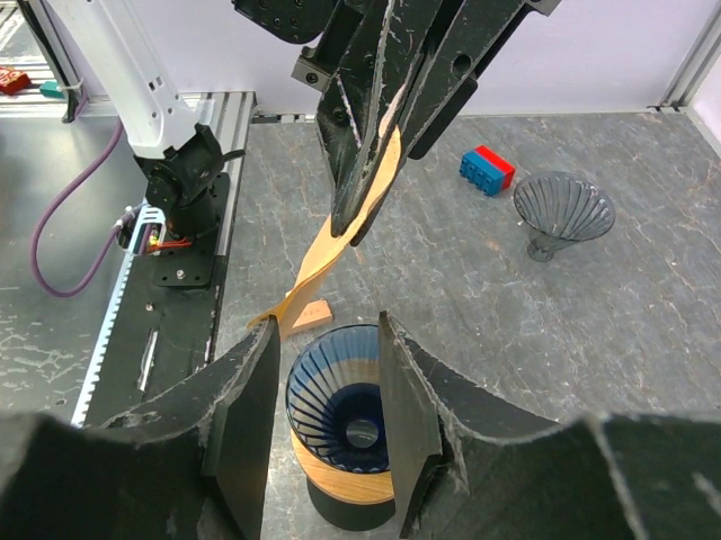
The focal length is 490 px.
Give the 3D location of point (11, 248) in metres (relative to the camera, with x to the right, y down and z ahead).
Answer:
(-0.453, -0.029, 0.604)

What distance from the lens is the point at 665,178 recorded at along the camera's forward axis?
2.324ft

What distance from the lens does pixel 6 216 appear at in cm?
63.8

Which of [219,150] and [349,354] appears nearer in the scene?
[349,354]

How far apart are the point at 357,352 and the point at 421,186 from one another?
0.407m

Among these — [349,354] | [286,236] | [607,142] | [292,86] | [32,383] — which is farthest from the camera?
[292,86]

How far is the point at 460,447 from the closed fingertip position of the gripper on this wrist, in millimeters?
95

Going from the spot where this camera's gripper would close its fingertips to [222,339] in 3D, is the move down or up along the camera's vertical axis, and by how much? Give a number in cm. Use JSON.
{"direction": "down", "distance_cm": 6.0}

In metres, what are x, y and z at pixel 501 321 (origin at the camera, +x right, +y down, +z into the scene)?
(0.159, 0.058, 0.559)

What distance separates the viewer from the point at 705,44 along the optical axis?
77.8 centimetres

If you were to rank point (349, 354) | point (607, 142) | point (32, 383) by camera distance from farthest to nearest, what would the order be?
point (607, 142) → point (32, 383) → point (349, 354)

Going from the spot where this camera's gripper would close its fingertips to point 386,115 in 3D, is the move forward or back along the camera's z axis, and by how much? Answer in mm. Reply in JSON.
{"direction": "forward", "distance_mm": 38}

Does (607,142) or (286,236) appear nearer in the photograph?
(286,236)

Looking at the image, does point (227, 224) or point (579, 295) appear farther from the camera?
point (227, 224)

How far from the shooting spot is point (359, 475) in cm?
27.8

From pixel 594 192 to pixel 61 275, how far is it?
2.126 feet

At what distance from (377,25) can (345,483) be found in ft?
0.817

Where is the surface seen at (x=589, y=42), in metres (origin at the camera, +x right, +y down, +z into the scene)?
(0.358, -0.358, 0.781)

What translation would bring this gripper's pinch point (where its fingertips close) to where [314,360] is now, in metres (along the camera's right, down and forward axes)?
(-0.020, 0.042, 0.168)

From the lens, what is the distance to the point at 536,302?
57.5 centimetres

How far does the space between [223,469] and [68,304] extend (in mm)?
583

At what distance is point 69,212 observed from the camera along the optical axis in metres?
0.645

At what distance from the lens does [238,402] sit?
0.083 m

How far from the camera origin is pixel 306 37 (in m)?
0.305

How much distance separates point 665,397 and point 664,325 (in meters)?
0.090

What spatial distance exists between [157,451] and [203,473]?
0.019m

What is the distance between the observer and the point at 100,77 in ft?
1.451
